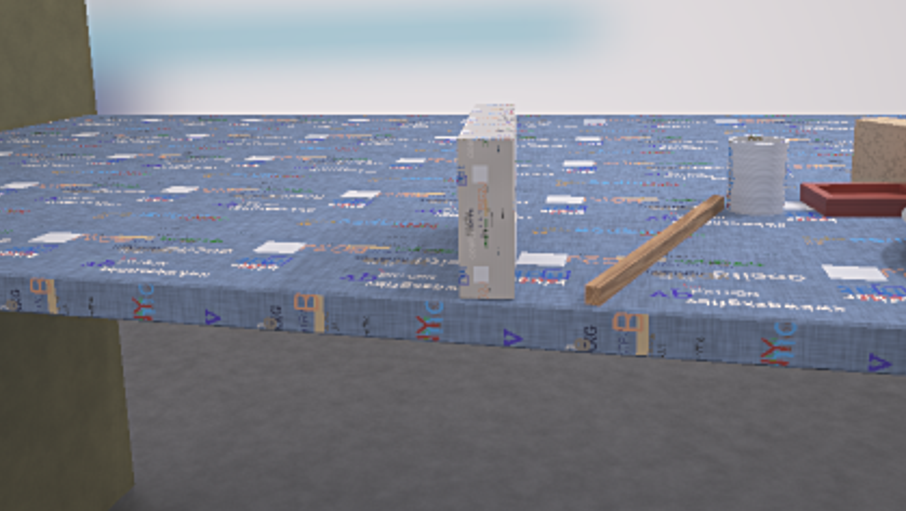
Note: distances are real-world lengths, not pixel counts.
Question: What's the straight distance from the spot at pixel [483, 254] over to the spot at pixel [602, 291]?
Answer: 7.5 centimeters.

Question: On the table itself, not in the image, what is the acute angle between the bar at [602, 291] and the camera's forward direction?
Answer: 31 degrees.

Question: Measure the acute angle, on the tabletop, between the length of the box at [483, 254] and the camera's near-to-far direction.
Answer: 5 degrees.

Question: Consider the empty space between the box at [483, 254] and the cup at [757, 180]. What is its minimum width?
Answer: 19.1 centimeters.

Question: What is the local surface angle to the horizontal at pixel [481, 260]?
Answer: 90 degrees.

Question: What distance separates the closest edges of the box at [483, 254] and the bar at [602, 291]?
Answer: 4.3 centimeters.

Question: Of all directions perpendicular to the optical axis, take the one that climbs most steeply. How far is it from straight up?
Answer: 16 degrees.

